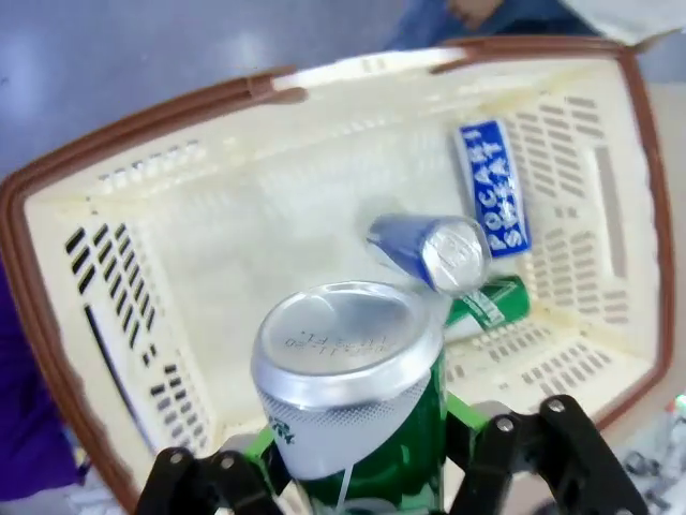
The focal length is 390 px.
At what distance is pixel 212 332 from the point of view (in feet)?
1.15

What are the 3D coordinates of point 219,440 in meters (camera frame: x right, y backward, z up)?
(-0.119, -0.326, -0.166)

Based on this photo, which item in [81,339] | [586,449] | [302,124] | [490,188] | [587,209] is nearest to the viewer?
[586,449]

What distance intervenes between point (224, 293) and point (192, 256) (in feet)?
0.15

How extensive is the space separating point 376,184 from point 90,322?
0.894 ft

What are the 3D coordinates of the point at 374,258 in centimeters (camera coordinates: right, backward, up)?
(2.8, -37.1, 0.6)

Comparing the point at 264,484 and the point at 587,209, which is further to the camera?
the point at 587,209

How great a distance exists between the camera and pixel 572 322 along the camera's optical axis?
337 millimetres

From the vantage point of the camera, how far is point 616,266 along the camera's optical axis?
0.860 ft

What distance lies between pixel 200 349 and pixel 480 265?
262mm

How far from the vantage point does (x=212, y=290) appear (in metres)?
0.34

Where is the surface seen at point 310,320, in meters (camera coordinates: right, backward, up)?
(-0.010, -0.104, -0.015)

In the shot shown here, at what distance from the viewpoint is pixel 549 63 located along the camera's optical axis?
0.20 metres

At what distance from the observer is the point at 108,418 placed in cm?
16.5

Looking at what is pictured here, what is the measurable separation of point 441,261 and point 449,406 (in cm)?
14.2

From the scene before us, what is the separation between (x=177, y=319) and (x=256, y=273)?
0.09 metres

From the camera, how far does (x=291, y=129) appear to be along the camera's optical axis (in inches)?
9.62

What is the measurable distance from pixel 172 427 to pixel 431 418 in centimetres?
21.8

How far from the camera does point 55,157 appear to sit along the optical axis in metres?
0.14

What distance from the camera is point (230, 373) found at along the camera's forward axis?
35.6 cm

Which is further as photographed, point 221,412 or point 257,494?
point 221,412

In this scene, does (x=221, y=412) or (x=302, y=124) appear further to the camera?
(x=221, y=412)

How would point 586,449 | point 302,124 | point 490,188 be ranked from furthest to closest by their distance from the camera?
point 490,188 > point 302,124 > point 586,449
